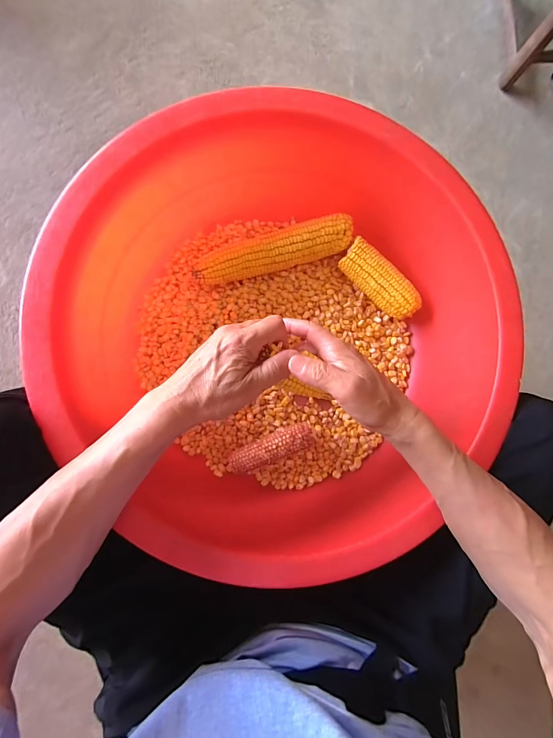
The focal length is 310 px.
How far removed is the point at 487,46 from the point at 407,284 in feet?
3.37

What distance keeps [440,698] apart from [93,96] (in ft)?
4.30

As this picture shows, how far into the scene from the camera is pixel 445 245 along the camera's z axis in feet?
1.29

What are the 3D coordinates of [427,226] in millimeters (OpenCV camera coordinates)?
(190, -179, 397)

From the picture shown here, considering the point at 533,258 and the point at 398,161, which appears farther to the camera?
the point at 533,258

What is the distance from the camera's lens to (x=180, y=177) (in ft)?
1.27

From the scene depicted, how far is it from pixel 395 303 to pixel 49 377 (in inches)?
16.32

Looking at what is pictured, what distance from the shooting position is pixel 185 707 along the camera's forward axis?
23.9 centimetres

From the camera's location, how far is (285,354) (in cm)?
29.6

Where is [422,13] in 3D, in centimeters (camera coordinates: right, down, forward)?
(40.8, -99.5, 88.7)

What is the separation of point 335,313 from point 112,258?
0.30m

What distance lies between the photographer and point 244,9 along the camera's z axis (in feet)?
2.77

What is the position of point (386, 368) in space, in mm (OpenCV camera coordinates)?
(163, -1, 467)

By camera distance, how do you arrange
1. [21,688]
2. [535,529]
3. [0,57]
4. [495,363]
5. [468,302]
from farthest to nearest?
1. [0,57]
2. [21,688]
3. [468,302]
4. [495,363]
5. [535,529]

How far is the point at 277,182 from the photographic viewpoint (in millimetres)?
433

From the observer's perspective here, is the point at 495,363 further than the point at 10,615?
Yes

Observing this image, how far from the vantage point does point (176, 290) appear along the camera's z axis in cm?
45.5

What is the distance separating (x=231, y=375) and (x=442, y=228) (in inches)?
12.53

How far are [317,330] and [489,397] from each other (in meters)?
0.21

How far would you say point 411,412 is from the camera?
11.28 inches

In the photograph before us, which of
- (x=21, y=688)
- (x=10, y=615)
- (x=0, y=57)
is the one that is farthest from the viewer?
(x=0, y=57)

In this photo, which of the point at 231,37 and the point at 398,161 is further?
the point at 231,37

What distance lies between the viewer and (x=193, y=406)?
0.911 feet
